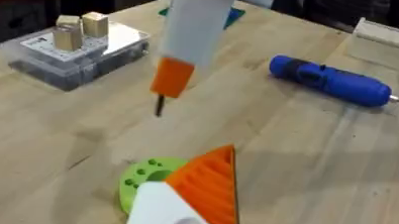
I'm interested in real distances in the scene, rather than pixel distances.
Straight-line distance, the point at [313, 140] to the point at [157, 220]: 41.0 centimetres.
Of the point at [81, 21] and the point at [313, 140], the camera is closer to the point at [313, 140].
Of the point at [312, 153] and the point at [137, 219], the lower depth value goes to the point at [137, 219].
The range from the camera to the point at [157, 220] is 11.0 centimetres.
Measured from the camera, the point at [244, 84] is 60.7 centimetres away.
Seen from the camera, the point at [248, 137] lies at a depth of 47.9 centimetres.
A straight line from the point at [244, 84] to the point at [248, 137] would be 15.0 centimetres long.
